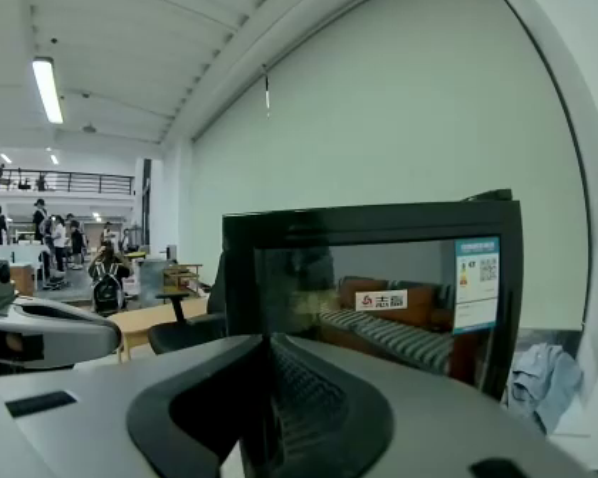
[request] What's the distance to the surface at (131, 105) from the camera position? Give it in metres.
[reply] The surface at (131, 105) sits about 2.044 m away.
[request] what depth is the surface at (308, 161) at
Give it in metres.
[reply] The camera is 1.384 m from the surface at (308, 161).
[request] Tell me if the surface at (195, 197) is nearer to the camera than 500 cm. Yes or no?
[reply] yes
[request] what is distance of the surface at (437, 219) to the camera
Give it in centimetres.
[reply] Estimated at 23.2 cm.
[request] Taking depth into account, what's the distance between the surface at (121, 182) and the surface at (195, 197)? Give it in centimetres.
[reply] roughly 376.6 cm
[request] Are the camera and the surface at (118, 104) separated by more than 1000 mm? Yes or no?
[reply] yes
